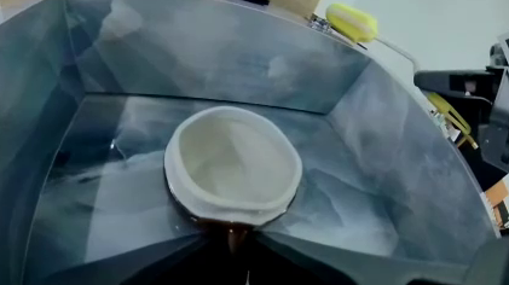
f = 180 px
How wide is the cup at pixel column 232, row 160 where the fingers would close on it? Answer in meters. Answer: 0.092 m
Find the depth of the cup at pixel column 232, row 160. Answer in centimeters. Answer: 16.1 cm
